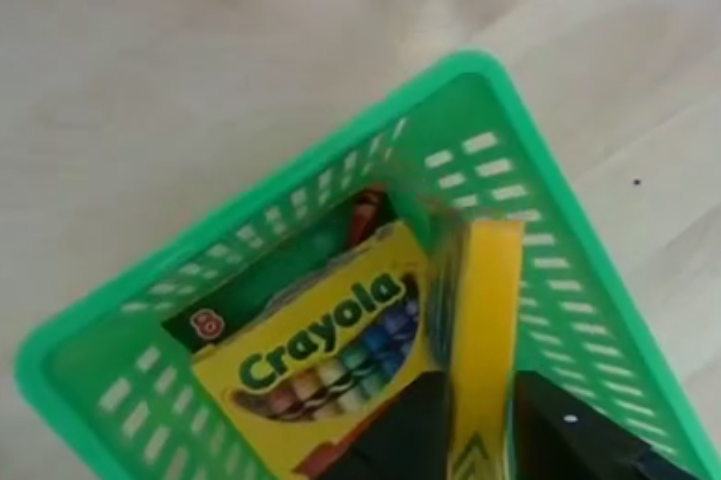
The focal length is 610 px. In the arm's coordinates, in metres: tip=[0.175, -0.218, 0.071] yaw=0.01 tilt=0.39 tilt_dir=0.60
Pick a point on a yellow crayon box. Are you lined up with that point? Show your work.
Yellow crayon box: pixel (317, 363)
Spot straight below the gripper: (476, 399)
Error right in the image ≈ -0.018 m
Error up in the image ≈ -0.008 m (as if seen from straight overhead; perspective puts the point's pixel above the landing spot)
Image right, in the arm's axes = (cos(yaw), sin(yaw)) = (cos(0.01), sin(0.01)) = (1.000, 0.010)
Image up, in the arm's axes = (-sin(yaw), cos(yaw)) = (-0.010, 1.000)
Move = error right × image right + error up × image up = -0.018 × (1.000, 0.010) + (-0.008) × (-0.010, 1.000) = (-0.018, -0.008) m
New position = tip + move = (0.175, -0.218) + (-0.018, -0.008) = (0.157, -0.226) m
Distance to move = √((-0.018)² + (-0.008)²) = 0.01970 m
Lined up (within 0.02 m)? 0.01970 < 0.02, so yes
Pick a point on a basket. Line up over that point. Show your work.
Basket: pixel (446, 138)
Spot straight below the gripper: (476, 399)
Error right in the image ≈ 0.010 m (as if seen from straight overhead; perspective puts the point's pixel left of the landing spot)
Error up in the image ≈ 0.051 m
Image right, in the arm's axes = (cos(yaw), sin(yaw)) = (cos(0.01), sin(0.01)) = (1.000, 0.010)
Image up, in the arm's axes = (-sin(yaw), cos(yaw)) = (-0.010, 1.000)
Move = error right × image right + error up × image up = 0.010 × (1.000, 0.010) + 0.051 × (-0.010, 1.000) = (0.009, 0.051) m
New position = tip + move = (0.175, -0.218) + (0.009, 0.051) = (0.184, -0.167) m
Distance to move = √(0.009² + 0.051²) = 0.052 m
Lined up before the move (within 0.02 m)? 0.052 ≥ 0.02, so no
